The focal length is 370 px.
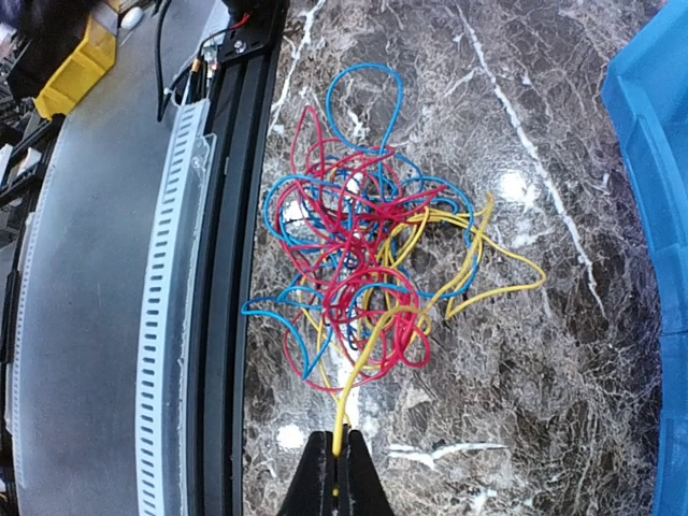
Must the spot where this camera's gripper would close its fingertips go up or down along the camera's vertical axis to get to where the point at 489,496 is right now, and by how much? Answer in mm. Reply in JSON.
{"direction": "down", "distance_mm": 89}

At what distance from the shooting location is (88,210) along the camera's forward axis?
0.401 metres

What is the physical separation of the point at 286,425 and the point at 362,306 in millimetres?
99

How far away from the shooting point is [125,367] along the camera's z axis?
0.308m

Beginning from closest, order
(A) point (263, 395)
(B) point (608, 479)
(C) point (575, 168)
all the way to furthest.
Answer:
(B) point (608, 479)
(C) point (575, 168)
(A) point (263, 395)

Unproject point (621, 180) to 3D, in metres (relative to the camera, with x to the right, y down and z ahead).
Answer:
(0.187, -0.051, 0.185)

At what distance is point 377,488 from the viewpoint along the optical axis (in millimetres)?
65

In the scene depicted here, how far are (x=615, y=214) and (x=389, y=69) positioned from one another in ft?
0.670

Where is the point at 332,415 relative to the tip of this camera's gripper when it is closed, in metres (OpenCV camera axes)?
(-0.001, 0.050, 0.132)

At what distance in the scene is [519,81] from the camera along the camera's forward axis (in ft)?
0.747

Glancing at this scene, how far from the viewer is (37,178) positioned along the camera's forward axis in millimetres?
503

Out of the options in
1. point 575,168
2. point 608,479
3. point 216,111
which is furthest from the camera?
point 216,111

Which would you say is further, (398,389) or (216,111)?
(216,111)

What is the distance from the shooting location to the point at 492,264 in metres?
0.209

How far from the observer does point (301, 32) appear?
328mm

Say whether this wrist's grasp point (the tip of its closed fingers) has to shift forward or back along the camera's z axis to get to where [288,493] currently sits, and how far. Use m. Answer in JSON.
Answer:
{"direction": "back", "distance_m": 0.029}

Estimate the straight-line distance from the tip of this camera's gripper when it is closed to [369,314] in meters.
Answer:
0.134

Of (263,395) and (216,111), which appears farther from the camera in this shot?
(216,111)

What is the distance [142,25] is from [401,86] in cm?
54.5

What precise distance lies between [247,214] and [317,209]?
76 mm

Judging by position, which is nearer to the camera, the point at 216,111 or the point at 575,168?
the point at 575,168

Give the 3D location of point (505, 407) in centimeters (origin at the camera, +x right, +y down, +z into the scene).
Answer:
(10.0, 8.6, 18.6)

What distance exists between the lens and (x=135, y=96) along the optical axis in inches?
16.86

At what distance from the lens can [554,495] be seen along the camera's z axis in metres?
0.159

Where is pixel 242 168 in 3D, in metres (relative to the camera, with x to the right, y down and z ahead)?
(-0.079, -0.079, 0.307)

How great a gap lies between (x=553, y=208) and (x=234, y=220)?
0.779 ft

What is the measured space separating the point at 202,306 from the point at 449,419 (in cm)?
20.7
